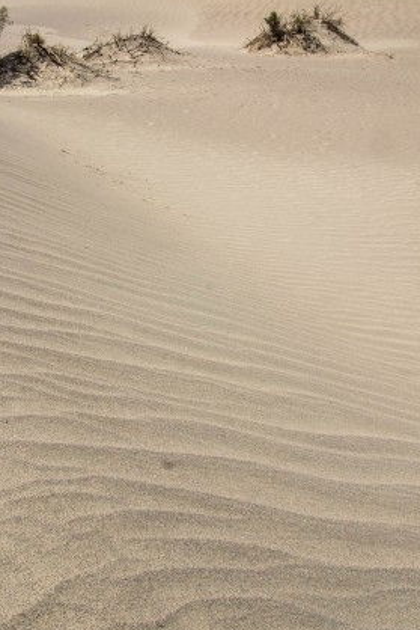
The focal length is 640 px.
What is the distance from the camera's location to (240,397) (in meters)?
2.77

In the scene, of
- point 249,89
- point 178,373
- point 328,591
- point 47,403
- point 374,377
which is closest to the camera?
point 328,591

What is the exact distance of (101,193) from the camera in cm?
591

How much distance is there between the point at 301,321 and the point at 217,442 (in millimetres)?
1841

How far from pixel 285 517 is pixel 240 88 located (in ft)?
40.8

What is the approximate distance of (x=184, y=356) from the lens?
9.69 feet

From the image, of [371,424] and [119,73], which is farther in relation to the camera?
[119,73]

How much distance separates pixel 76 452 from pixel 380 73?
1547 centimetres

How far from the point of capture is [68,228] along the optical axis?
429 centimetres

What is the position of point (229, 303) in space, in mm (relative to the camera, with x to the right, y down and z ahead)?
(120, -70, 3949)

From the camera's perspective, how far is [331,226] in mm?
6771

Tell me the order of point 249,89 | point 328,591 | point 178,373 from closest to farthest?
point 328,591 → point 178,373 → point 249,89

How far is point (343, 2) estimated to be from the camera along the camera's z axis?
2672 cm

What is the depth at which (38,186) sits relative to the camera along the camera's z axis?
497 cm

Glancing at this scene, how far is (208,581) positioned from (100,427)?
27.0 inches

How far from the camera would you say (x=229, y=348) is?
3.22m

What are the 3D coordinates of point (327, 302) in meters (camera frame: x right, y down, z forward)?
(0.86, -0.10, 4.73)

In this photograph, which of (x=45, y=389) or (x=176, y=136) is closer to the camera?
(x=45, y=389)

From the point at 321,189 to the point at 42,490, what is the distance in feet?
22.4

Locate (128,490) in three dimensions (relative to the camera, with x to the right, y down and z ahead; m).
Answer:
(-0.25, 0.53, 1.96)

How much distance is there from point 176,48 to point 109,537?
1786cm

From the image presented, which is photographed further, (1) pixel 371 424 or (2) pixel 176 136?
(2) pixel 176 136

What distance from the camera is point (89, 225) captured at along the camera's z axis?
4.62 metres
